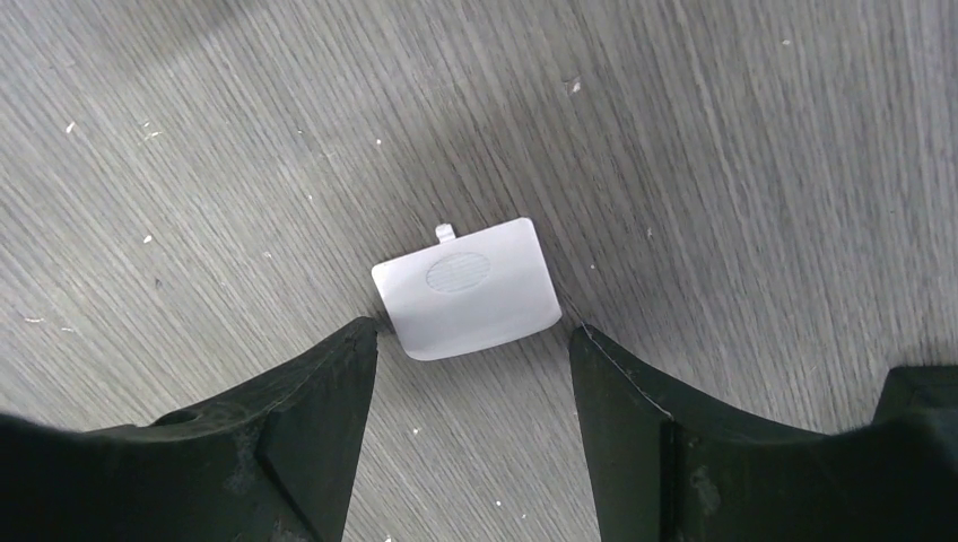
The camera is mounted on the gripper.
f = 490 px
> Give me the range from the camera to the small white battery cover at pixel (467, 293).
Roughly 14.7 cm.
